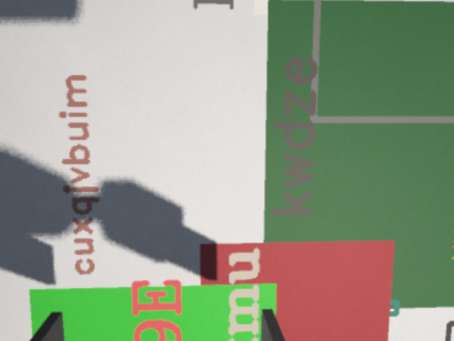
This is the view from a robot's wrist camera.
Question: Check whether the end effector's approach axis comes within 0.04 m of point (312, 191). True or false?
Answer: false

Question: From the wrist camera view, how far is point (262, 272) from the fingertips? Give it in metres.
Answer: 0.071

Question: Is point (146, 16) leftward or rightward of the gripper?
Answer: left

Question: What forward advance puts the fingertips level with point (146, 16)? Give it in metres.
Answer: 0.050

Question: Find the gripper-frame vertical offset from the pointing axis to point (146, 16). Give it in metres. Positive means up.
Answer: +0.150

